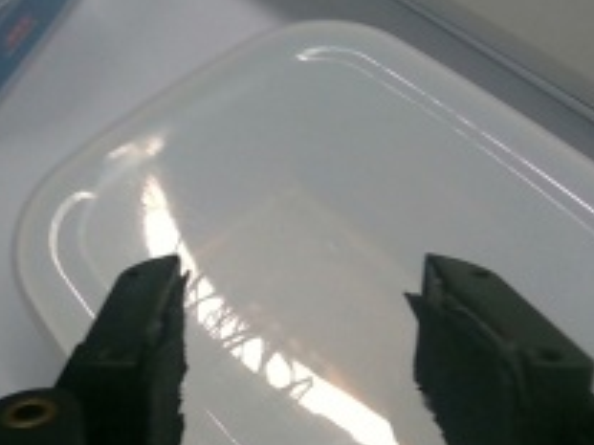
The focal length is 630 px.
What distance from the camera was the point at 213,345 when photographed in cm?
18.8

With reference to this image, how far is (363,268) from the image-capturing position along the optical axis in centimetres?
20.4

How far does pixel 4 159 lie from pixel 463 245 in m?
0.17

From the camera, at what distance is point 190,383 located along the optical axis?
18.2 cm

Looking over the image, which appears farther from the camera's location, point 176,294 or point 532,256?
point 532,256

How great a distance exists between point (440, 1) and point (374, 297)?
0.13 meters

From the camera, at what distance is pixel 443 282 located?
3.73 inches

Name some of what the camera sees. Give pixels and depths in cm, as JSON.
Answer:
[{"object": "white lidded box", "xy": [360, 185], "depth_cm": 22.0}]

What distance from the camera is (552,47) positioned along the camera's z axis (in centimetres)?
23.5

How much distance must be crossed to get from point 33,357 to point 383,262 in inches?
4.54

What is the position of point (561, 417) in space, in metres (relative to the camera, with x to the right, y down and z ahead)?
(0.030, 0.022, 0.072)

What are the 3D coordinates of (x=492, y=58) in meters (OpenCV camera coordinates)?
(0.075, -0.063, 0.252)

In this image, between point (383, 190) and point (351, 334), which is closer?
point (351, 334)

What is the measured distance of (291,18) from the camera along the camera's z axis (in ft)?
0.88

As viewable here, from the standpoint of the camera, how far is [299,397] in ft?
0.59

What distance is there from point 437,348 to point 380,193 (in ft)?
0.41

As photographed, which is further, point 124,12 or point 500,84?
point 124,12

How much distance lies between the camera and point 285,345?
0.19m
